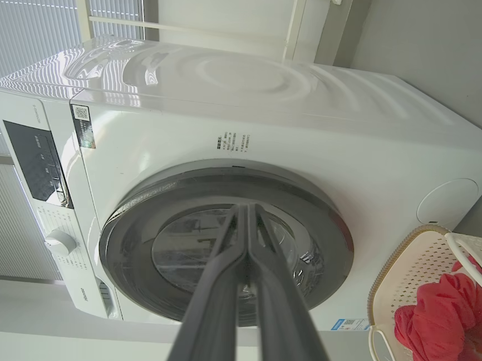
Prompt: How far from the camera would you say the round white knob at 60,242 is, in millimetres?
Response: 519 millimetres from the camera.

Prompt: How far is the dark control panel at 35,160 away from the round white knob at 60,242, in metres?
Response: I'd say 0.175 metres.

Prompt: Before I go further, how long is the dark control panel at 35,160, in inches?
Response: Estimated 5.6 inches.

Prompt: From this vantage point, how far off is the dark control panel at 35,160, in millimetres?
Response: Close to 427 millimetres.

